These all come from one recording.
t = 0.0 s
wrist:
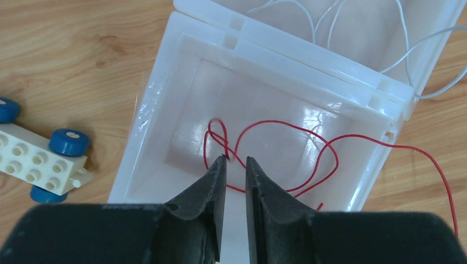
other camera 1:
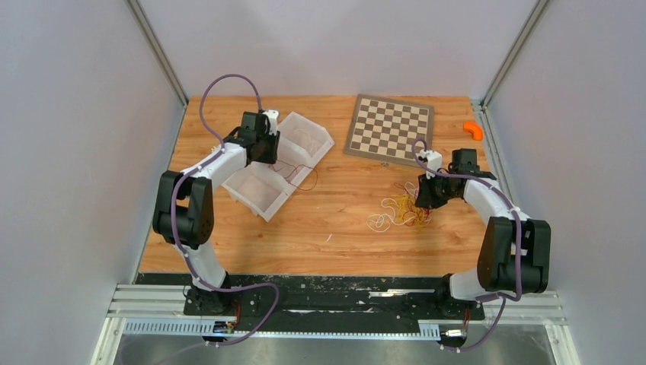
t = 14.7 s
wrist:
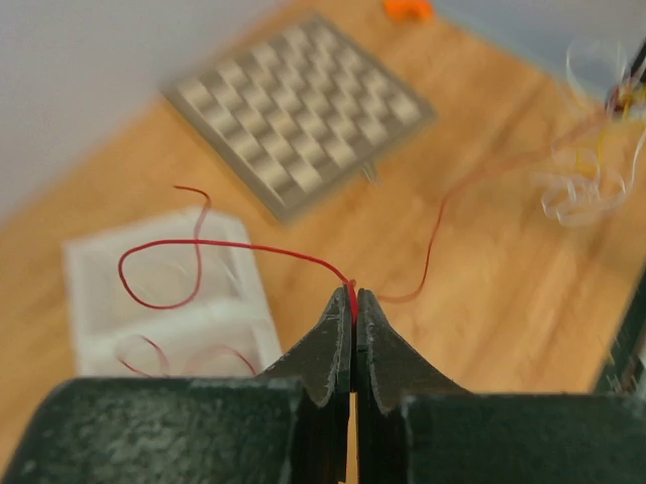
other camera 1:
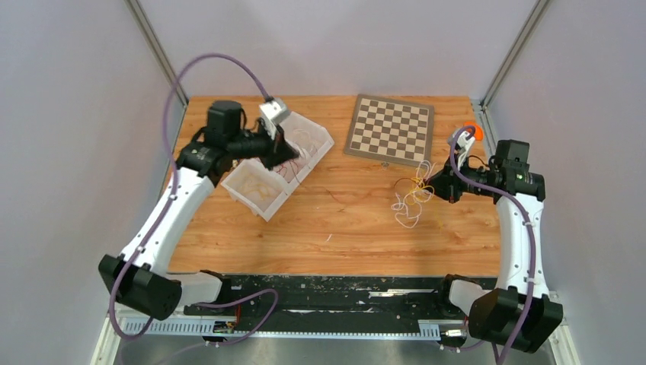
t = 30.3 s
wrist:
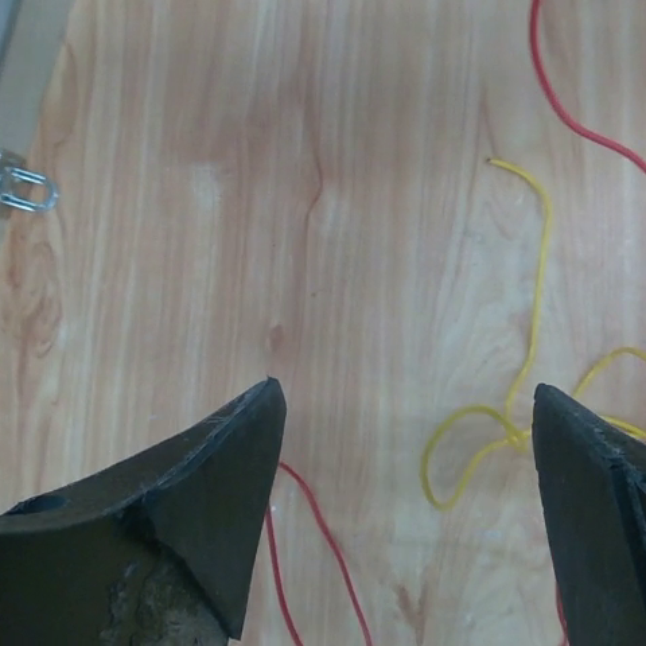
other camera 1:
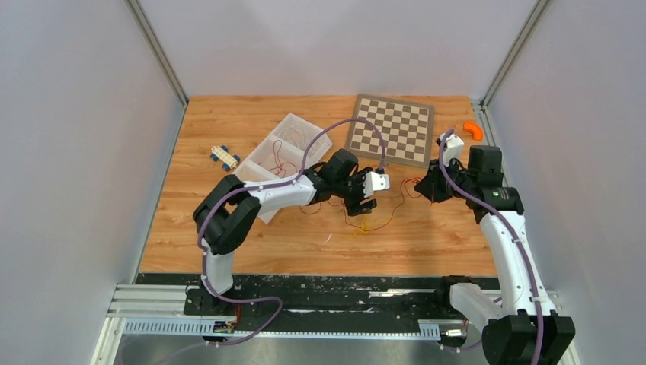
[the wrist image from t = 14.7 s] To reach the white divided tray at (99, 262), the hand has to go left.
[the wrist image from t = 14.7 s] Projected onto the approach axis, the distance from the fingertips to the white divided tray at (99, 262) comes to 0.20 m.
